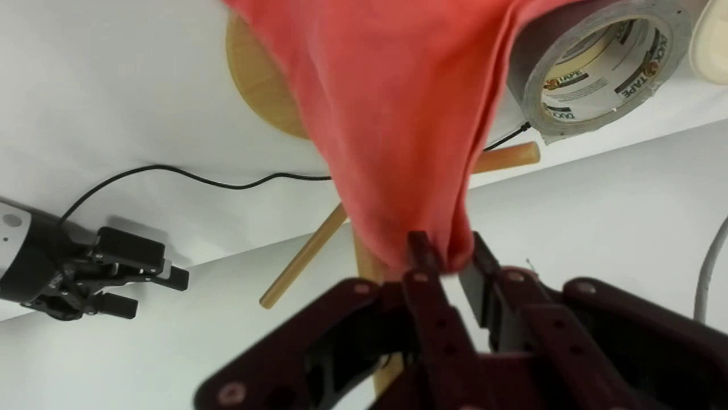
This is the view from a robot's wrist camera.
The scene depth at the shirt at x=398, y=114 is 171 millimetres.
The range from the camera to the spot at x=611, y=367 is 83 millimetres.
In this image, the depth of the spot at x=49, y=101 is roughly 292 millimetres.
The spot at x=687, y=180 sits 511 millimetres from the camera.
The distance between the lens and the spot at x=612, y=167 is 510 millimetres.
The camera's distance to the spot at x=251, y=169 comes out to 383 millimetres.
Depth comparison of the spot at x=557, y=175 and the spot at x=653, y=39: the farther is the spot at x=557, y=175.
